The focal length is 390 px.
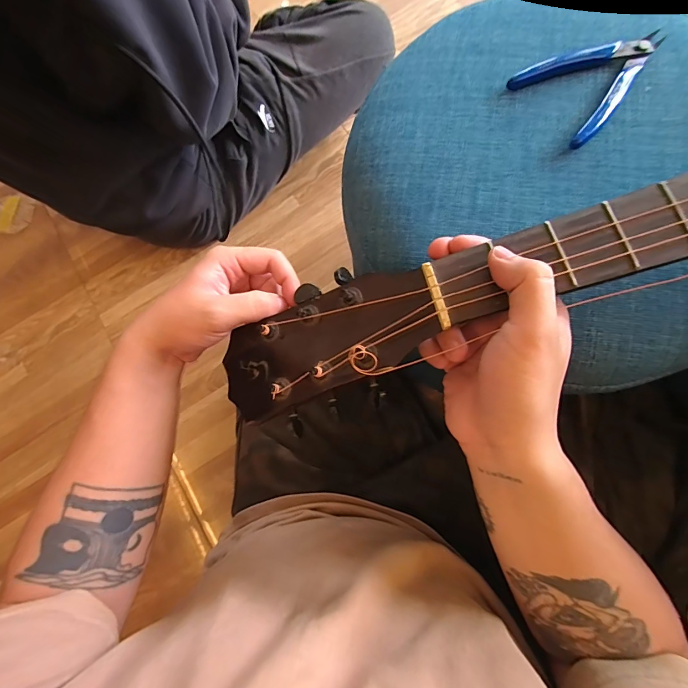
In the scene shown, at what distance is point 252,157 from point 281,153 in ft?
0.187

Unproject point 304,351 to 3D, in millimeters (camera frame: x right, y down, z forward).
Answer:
(-28, 5, 279)

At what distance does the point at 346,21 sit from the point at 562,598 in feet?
2.521

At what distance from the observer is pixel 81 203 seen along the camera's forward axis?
0.528m

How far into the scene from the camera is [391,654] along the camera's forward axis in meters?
0.247

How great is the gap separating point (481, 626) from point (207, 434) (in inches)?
20.49

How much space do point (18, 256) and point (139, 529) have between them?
747 mm

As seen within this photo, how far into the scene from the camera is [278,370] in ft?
0.945

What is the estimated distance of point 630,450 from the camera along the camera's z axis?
41.3cm

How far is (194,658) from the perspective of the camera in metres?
0.225

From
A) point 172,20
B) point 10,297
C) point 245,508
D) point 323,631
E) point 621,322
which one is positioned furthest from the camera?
point 10,297

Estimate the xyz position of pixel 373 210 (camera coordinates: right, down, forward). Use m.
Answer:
(0.024, -0.108, 0.313)

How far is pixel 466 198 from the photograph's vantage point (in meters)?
0.295

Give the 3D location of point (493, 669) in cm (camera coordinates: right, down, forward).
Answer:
(9.3, 20.2, 24.0)

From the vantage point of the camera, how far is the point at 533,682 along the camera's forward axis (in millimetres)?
239

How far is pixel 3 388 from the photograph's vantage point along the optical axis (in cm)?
72.9

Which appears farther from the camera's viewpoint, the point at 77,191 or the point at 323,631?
the point at 77,191

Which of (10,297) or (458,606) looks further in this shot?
(10,297)

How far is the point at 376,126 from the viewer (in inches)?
12.83

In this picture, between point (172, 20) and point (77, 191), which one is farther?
point (77, 191)

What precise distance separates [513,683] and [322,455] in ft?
0.962

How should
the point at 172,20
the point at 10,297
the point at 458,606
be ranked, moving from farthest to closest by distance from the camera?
1. the point at 10,297
2. the point at 172,20
3. the point at 458,606

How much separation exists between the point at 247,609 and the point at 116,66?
0.460 meters
